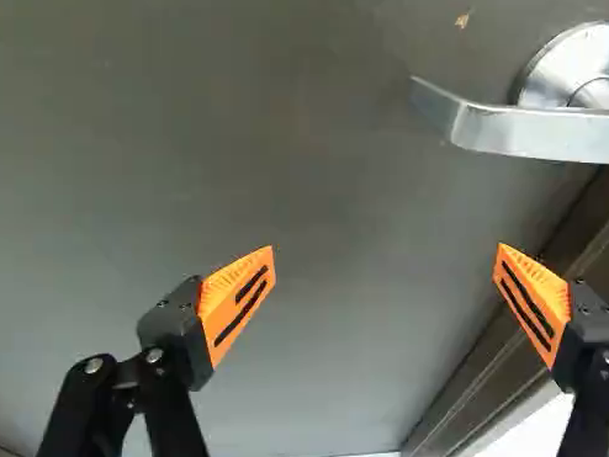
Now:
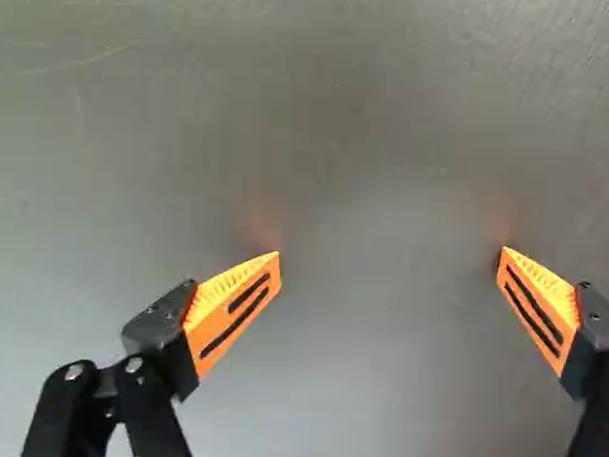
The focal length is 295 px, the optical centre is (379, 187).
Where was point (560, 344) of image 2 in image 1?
on the gripper
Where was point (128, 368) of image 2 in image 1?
on the gripper
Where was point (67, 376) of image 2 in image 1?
on the gripper
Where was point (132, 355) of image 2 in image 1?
on the gripper
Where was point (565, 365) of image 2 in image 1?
on the gripper
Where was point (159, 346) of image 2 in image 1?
on the gripper
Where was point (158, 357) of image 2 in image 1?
on the gripper
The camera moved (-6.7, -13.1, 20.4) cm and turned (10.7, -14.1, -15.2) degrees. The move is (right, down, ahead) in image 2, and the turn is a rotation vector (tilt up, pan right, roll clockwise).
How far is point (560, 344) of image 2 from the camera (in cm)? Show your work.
Match in image 1: it moves with the camera, so can't triangulate
Depth by eye ≈ 11.3 cm
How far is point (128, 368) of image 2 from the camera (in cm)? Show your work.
Match in image 1: it moves with the camera, so can't triangulate
Depth by eye ≈ 8.9 cm
